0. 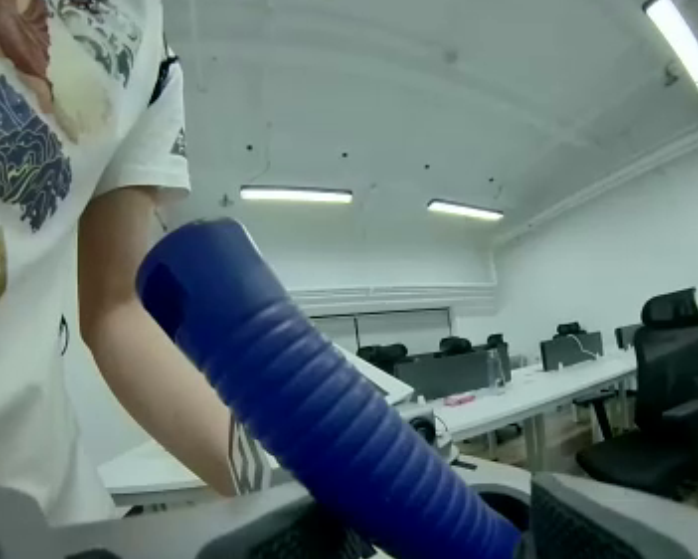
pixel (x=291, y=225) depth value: 4.65 metres.
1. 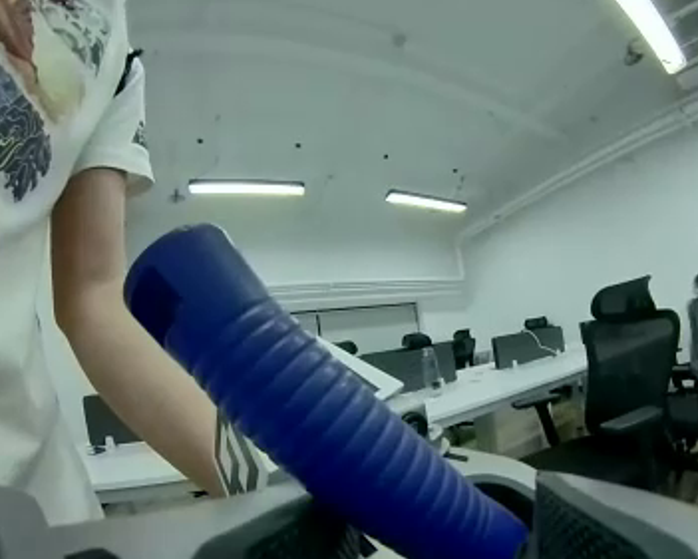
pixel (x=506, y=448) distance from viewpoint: 2.16 metres.
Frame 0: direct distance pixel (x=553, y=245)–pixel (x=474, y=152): 1.94 metres.
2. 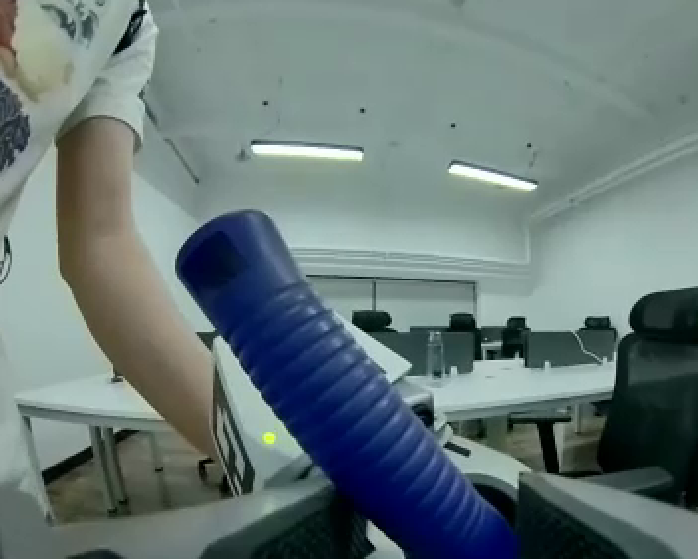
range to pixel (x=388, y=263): 4.54 metres.
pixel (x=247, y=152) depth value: 3.70 metres.
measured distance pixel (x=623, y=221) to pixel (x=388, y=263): 3.28 metres.
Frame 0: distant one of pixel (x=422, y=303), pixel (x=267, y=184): Pixel (x=422, y=303).
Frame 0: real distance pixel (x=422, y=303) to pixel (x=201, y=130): 3.89 metres.
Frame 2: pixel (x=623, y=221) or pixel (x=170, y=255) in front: Pixel (x=623, y=221).
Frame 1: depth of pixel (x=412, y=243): 5.13 metres.
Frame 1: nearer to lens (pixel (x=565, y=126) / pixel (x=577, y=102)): Pixel (x=577, y=102).
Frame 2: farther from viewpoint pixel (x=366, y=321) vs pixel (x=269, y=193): Pixel (x=269, y=193).
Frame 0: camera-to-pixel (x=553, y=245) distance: 3.95 metres.
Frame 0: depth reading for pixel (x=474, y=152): 3.58 metres.
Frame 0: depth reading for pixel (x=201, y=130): 3.16 metres.
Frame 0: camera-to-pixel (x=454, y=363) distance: 1.61 metres.
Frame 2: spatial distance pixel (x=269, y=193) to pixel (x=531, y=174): 3.94 metres.
